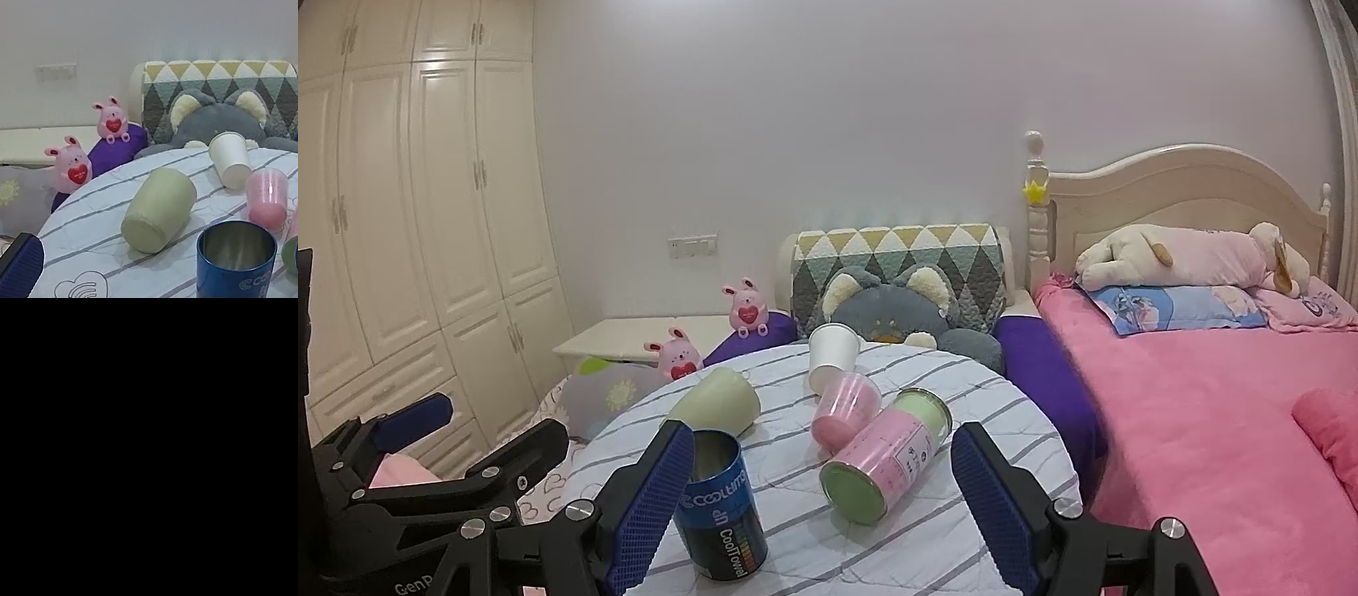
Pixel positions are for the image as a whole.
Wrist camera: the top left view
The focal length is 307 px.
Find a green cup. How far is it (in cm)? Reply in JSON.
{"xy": [160, 216], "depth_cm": 35.6}
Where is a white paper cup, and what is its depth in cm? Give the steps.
Pixel: (230, 159)
Edges: (214, 165), (248, 158)
Span in pixels = √((248 − 214)² + (165 − 158)²) = 35 px
Real span ≈ 5.8 cm
Depth = focal length × real span / span in pixels = 307 × 5.8 / 35 = 50.9 cm
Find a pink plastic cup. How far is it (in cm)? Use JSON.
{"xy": [268, 200], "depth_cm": 37.5}
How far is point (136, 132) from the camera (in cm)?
115.4
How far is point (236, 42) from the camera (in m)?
1.256
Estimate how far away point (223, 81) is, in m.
1.180
